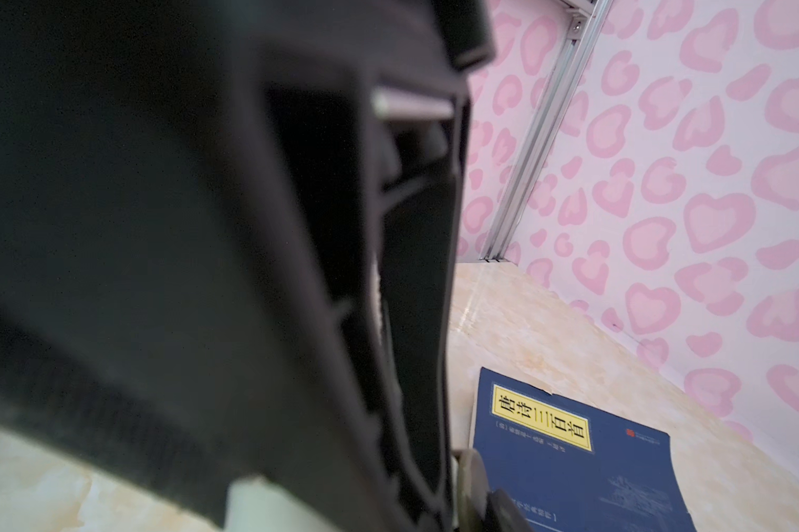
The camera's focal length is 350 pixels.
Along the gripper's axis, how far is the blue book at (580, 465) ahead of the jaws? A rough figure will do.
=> 14 centimeters.
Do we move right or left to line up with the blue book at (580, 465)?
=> Right.
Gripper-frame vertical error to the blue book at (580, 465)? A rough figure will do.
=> Down: 16 centimeters.
